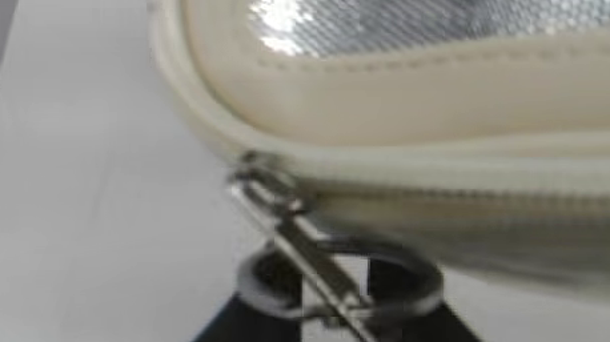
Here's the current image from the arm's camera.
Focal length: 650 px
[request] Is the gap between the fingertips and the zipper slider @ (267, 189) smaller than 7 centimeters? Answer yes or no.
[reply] Yes
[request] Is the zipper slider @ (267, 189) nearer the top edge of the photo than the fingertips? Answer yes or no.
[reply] Yes
